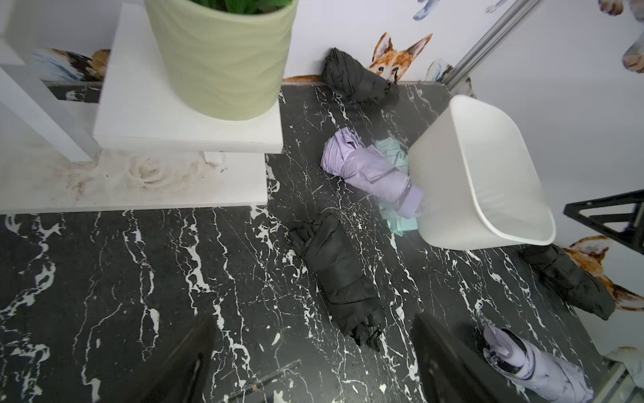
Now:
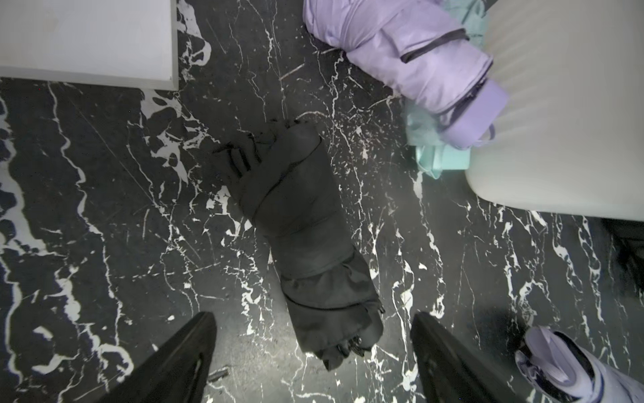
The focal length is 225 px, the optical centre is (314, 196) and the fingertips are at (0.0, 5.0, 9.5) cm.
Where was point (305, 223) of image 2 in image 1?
[338, 259]
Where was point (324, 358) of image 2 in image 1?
[357, 334]
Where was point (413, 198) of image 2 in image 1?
[392, 249]
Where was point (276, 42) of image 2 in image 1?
[308, 176]
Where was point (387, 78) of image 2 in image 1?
[365, 189]
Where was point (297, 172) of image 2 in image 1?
[333, 236]
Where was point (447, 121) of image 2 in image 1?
[397, 206]
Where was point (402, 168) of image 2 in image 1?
[382, 232]
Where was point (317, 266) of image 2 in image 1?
[346, 280]
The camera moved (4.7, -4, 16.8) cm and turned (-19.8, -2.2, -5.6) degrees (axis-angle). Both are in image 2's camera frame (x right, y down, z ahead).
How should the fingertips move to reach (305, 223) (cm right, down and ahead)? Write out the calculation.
Same point in image 1: (338, 259)
Lens distortion: small, but non-square pixels can throw off triangulation
Depth by eye ≈ 14.4 cm
Right of the camera = (x − centre x) × depth / focal length = (305 − 314) × 14.4 / 225 = -0.6 cm
Down from the camera = (y − centre y) × depth / focal length = (223 − 196) × 14.4 / 225 = 1.7 cm
Offset = (right, down, depth) − fingertips = (-0.6, 1.7, 14.4) − (0.0, 5.0, 9.5) = (-0.6, -3.3, 4.9) cm
Between the fingers? no
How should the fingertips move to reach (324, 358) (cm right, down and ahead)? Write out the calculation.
Same point in image 1: (357, 334)
Lens distortion: small
Without the rotation = (357, 334) rotated by (19.8, 2.2, 5.6) degrees = (351, 247)
Disparity in y = 247 − 358 = -111 px
Pixels from centre = 247 − 196 = 51 px
Depth = (focal length × move down − pixels from centre × move ahead) / disparity = (225 × (-4) − 51 × 16.8) / (-111) = (-900 − 856.8) / (-111) = -1756.8 / (-111) = 15.8 cm
Right of the camera ≈ 0.7 cm
Down from the camera ≈ 10.6 cm
Offset = (right, down, depth) − fingertips = (0.7, 10.6, 15.8) − (0.0, 5.0, 9.5) = (0.7, 5.6, 6.3) cm
Between the fingers? no
